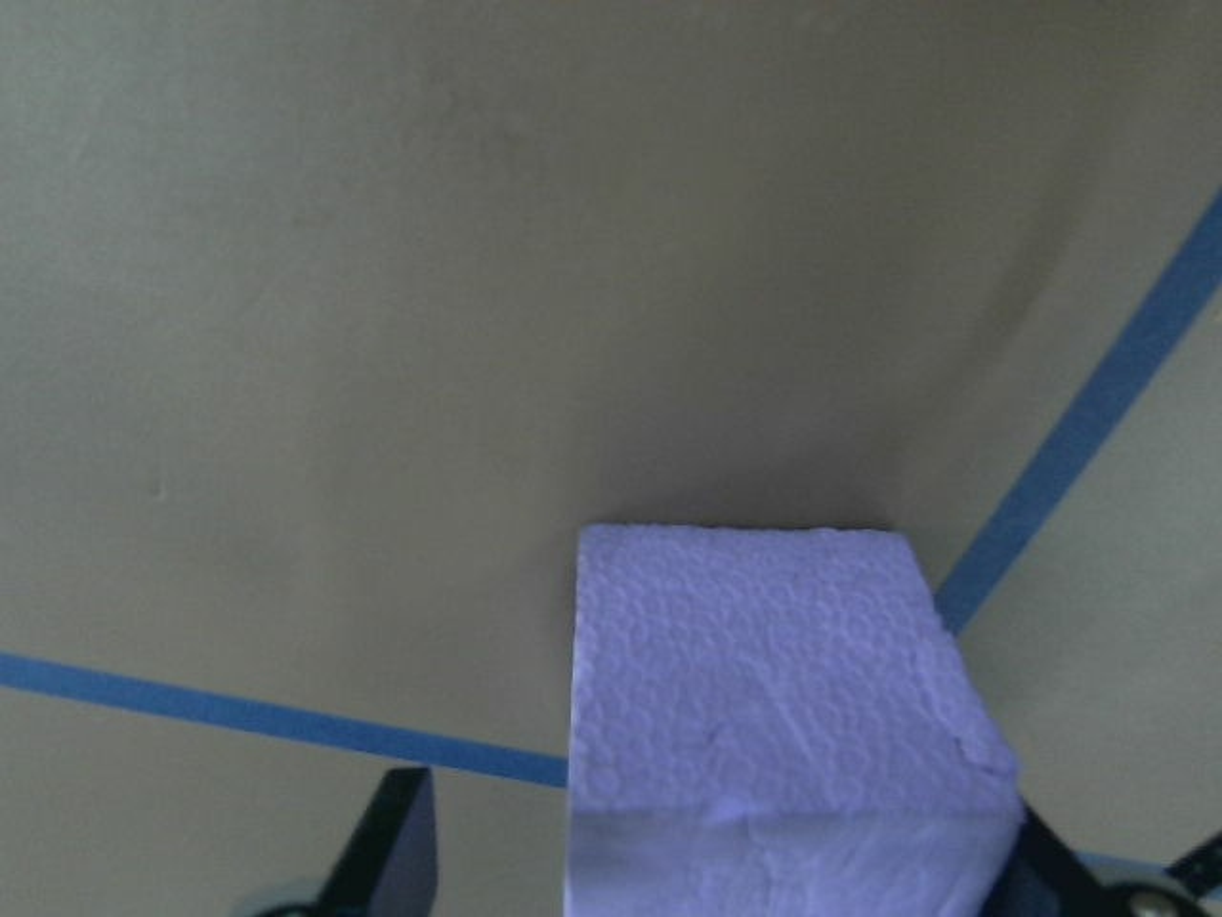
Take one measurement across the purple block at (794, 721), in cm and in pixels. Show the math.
Real size ~ 5.9 cm
Edge pixels: (571, 721), (991, 721)
Size in pixels = 991 - 571 = 420 px
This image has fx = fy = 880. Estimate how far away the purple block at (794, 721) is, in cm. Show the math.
Distance = focal length * real size / size in pixels = 880 * 5.9 / 420 = 12.4 cm
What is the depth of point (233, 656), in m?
0.177
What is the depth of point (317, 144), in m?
0.122
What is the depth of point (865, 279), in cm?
13.4
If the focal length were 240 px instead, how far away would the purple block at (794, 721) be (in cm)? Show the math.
Distance = focal length * real size / size in pixels = 240 * 5.9 / 420 = 3.4 cm
